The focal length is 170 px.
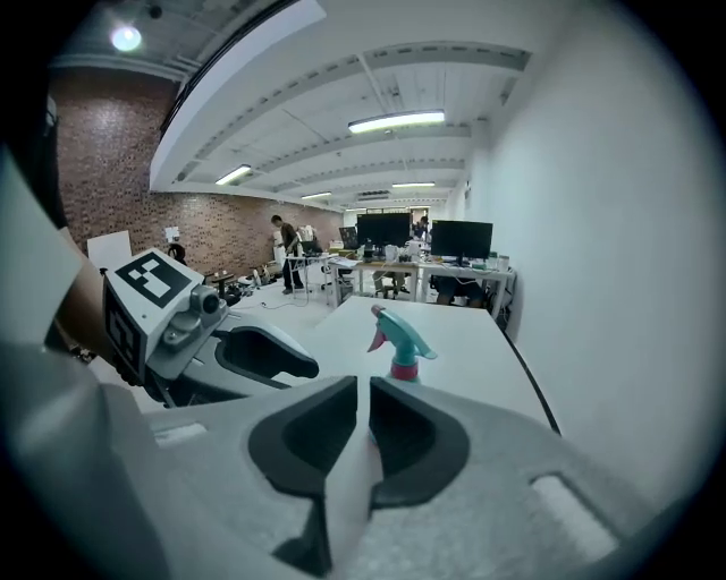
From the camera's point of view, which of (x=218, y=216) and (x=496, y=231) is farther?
(x=218, y=216)

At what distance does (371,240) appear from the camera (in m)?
1.840

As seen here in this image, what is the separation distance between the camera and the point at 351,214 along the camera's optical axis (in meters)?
4.843

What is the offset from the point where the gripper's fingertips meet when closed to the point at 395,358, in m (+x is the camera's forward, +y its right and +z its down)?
(0.066, 0.039, 0.018)

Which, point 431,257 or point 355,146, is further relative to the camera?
point 355,146

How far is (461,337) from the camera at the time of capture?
457 mm

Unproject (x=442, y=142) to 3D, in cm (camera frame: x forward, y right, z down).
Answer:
(241.1, 144.5, -276.4)

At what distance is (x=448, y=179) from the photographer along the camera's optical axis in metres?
3.908

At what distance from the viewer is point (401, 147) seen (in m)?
2.778

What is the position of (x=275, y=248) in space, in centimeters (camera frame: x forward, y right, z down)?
(490.4, -279.1, -132.9)

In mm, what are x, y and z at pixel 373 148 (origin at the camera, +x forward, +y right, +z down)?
(2849, 179, -2853)

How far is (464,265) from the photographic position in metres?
1.558

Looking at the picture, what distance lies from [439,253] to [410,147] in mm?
2753

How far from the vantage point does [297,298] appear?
2.808 metres

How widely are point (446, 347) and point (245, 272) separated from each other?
5.102 m

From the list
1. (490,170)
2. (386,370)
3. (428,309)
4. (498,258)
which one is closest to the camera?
(386,370)

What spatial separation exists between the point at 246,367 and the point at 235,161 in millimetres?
4336

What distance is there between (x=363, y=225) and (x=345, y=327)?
1.537 meters

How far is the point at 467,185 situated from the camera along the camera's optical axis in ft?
7.880

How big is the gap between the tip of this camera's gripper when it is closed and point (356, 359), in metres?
0.305

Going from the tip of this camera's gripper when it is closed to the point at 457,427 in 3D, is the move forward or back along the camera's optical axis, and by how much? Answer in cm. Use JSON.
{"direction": "back", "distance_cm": 4.8}

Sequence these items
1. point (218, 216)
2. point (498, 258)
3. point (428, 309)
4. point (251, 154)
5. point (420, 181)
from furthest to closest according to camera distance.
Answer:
point (420, 181), point (218, 216), point (251, 154), point (498, 258), point (428, 309)

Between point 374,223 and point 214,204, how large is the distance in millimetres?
4089

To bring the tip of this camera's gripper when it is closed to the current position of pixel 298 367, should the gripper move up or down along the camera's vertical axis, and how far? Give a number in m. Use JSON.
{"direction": "down", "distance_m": 0.033}

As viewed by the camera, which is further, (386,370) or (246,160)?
(246,160)

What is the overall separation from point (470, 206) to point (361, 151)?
94.45 inches

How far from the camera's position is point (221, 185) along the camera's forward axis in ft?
9.811
